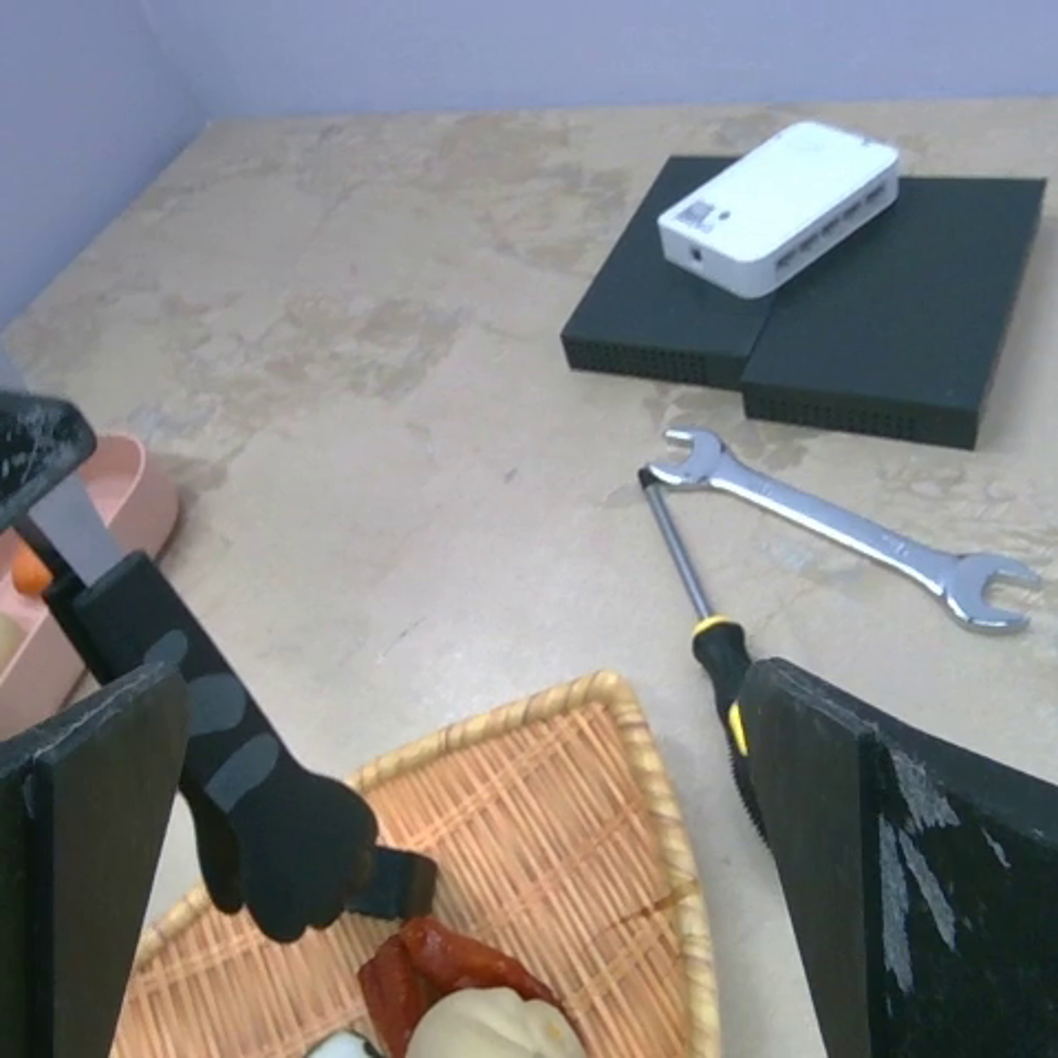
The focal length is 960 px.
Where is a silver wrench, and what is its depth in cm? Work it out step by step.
Pixel: (955, 574)
Edge pixels: (677, 461), (984, 590)
Size in the image = sqrt((984 - 677)**2 + (590 - 461)**2) = 333 px
Real size ~ 13.8 cm
Distance = focal length * real size / size in the image = 960 * 13.8 / 333 = 39.8 cm
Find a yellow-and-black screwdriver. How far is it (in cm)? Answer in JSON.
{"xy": [721, 651], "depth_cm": 35.7}
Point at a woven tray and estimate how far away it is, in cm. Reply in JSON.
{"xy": [525, 794], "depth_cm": 34.5}
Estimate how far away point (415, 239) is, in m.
0.634
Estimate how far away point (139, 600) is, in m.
0.219
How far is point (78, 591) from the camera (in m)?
0.213
